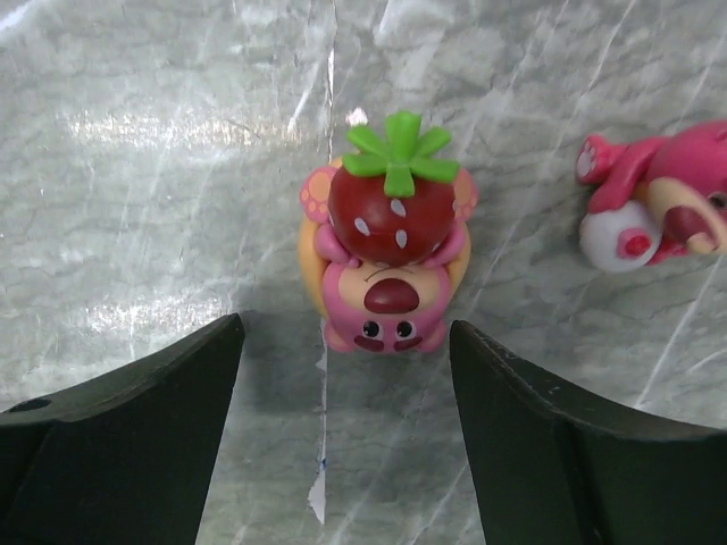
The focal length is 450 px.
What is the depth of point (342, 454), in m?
0.17
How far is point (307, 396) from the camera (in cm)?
16.2
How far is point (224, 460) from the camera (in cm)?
16.5
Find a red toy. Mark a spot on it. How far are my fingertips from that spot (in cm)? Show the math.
Where the fingertips would meet: at (344, 328), depth ≈ 14.9 cm
Red toy: at (657, 207), depth ≈ 11.8 cm
Ahead = object depth − fingertip depth = 11.8 − 14.9 = -3.1 cm
Right of the fingertips ≈ 8.5 cm
Down from the fingertips ≈ -3.6 cm
Distance = √(ahead² + right² + down²) = √((-3.1)² + 8.5² + (-3.6)²) = 9.7 cm
